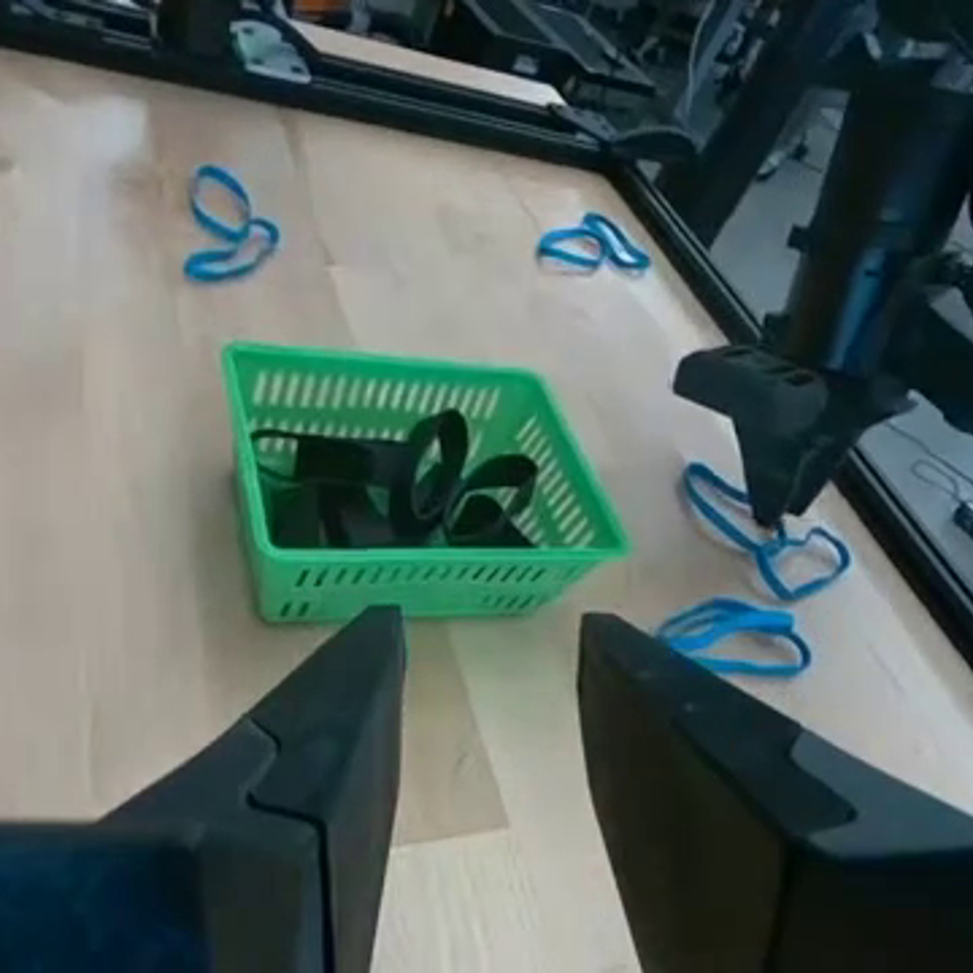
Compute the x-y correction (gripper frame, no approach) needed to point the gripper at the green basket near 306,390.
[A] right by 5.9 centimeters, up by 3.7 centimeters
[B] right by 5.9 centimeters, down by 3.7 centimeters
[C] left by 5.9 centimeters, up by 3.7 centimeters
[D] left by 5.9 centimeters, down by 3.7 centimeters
[D] left by 5.9 centimeters, down by 3.7 centimeters
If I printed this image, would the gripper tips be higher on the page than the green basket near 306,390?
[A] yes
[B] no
[B] no
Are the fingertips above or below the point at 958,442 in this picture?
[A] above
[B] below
[B] below
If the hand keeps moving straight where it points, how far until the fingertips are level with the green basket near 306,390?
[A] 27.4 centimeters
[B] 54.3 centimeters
[A] 27.4 centimeters
